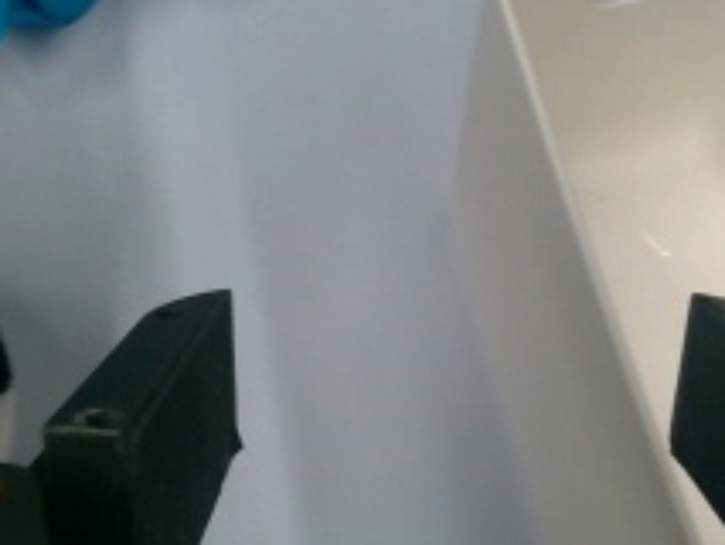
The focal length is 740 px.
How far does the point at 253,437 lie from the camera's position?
0.888 ft

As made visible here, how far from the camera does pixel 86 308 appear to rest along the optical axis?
0.289 meters

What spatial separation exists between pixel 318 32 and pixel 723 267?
199 mm

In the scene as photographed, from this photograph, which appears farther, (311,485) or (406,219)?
(406,219)

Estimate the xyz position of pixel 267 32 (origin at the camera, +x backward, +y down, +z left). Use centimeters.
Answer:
(-33.4, -10.7, 4.2)

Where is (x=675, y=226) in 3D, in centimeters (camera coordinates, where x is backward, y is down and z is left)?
(-29.5, -1.9, -12.7)

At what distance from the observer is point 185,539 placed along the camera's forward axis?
0.078 meters

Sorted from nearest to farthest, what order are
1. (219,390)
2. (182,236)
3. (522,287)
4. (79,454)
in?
1. (79,454)
2. (219,390)
3. (522,287)
4. (182,236)

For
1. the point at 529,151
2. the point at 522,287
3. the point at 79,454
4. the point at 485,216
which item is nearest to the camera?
the point at 79,454

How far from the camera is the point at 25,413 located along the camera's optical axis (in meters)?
0.275

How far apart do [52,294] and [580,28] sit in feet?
0.706

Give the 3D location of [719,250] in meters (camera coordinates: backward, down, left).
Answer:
(-0.291, -0.009, -0.143)

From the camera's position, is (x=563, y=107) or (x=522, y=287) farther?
(x=563, y=107)

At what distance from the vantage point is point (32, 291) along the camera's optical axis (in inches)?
11.49

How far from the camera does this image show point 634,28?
23.5 centimetres

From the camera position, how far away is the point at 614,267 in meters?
0.290

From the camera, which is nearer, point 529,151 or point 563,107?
point 529,151

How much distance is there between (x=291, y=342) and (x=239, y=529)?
0.070 meters

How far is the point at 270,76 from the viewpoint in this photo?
32.5cm

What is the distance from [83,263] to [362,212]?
112 mm

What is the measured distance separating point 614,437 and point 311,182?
7.41 inches

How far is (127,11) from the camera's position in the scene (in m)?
0.339

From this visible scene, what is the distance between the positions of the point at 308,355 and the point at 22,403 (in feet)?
0.351
